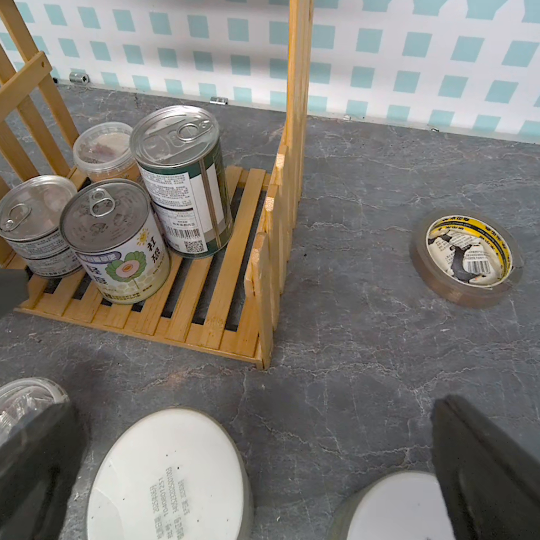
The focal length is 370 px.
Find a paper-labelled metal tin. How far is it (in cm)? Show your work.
Location: (176, 149)
Edges: (170, 107), (192, 257)
Apparent size = √((192 − 170)² + (257 − 107)²) = 152 px
True size ≈ 13.9 cm
Distance = focal length × true size / apparent size = 370 × 13.9 / 152 = 33.8 cm
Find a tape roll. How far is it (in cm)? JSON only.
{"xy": [460, 241], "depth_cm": 39.4}
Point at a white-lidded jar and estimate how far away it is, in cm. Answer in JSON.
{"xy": [103, 154], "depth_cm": 39.9}
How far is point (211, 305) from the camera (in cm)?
35.7
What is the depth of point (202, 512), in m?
0.196
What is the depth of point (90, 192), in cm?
33.7
